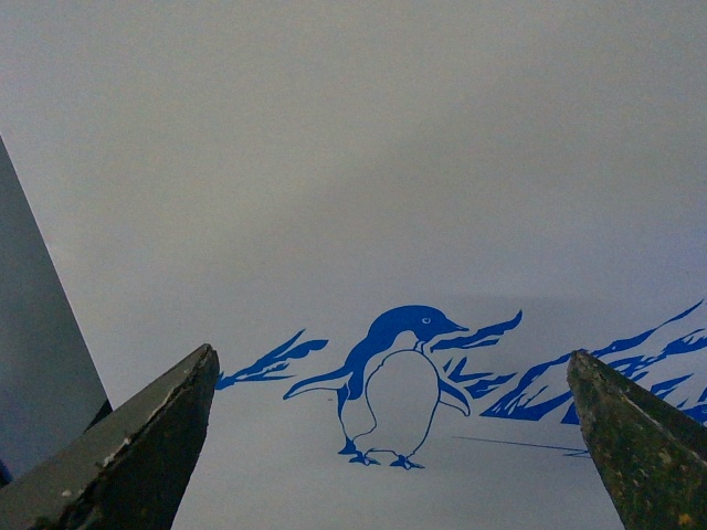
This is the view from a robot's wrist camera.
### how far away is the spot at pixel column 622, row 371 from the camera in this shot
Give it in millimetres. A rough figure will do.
220 millimetres

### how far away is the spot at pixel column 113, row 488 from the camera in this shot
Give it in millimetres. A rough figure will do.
64 millimetres

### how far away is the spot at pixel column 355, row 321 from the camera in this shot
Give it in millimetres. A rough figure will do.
224 millimetres

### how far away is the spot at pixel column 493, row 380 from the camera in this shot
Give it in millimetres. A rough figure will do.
233 millimetres

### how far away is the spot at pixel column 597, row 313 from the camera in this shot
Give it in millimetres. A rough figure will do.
205 millimetres

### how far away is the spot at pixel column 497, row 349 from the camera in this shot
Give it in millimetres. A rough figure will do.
222 millimetres

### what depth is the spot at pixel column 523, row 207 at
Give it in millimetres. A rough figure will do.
186 millimetres

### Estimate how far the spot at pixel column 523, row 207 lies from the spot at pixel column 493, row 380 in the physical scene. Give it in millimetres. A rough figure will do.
97 millimetres

